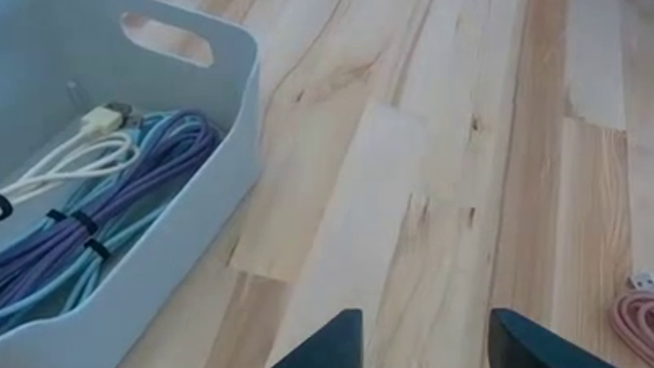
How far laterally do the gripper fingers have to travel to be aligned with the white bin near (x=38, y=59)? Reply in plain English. Roughly 202 millimetres left for the white bin near (x=38, y=59).
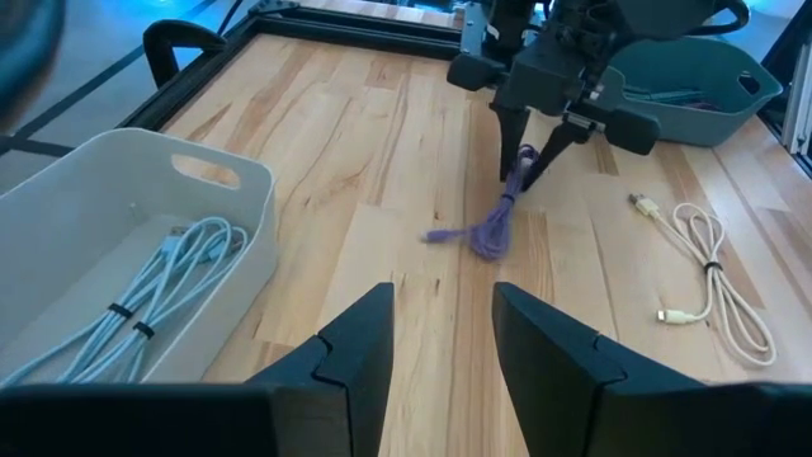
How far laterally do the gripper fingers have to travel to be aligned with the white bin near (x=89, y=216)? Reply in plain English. Roughly 243 millimetres left for the white bin near (x=89, y=216).
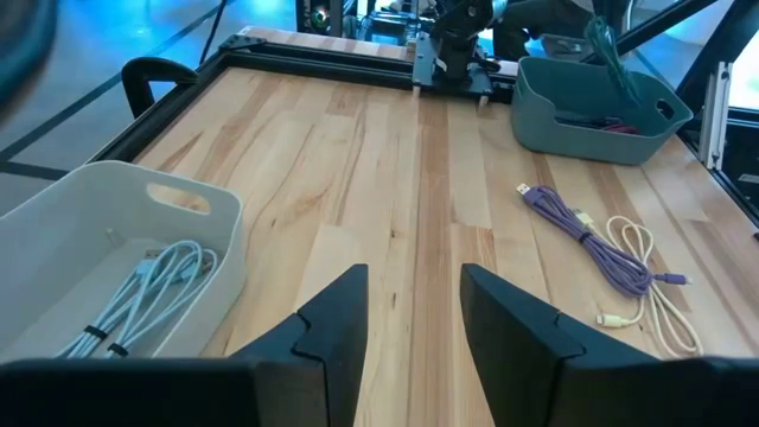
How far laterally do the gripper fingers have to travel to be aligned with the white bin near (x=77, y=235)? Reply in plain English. Roughly 253 millimetres left for the white bin near (x=77, y=235).
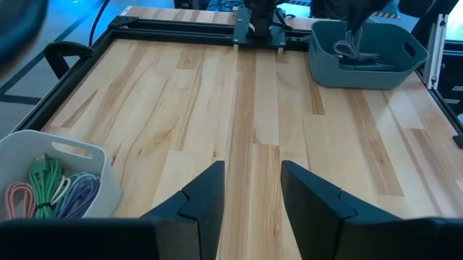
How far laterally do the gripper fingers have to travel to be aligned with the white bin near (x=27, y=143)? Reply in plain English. Roughly 277 millimetres left for the white bin near (x=27, y=143).
